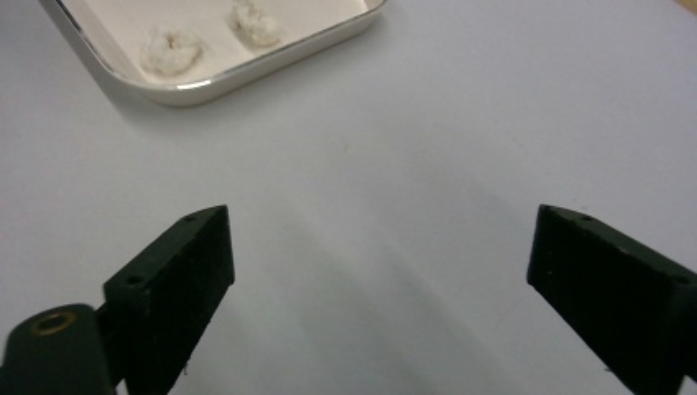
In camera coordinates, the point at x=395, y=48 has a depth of 19.8 centimetres.
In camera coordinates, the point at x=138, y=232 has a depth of 12.9 centimetres.
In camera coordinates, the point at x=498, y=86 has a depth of 19.8 centimetres.
